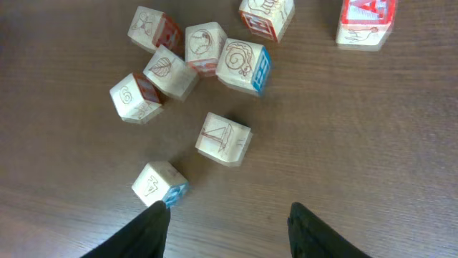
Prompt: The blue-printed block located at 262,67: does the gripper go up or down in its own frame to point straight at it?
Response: The gripper should go up.

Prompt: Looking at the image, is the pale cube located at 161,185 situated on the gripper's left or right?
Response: Left for the pale cube located at 161,185.

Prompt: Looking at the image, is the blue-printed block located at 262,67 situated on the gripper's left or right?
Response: Right for the blue-printed block located at 262,67.

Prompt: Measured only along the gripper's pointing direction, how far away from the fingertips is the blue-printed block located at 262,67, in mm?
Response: 119 mm forward.

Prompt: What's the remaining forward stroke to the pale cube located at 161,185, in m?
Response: 0.083 m forward.

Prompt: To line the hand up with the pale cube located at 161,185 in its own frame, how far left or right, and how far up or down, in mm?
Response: Move the gripper 55 mm left and 51 mm down.

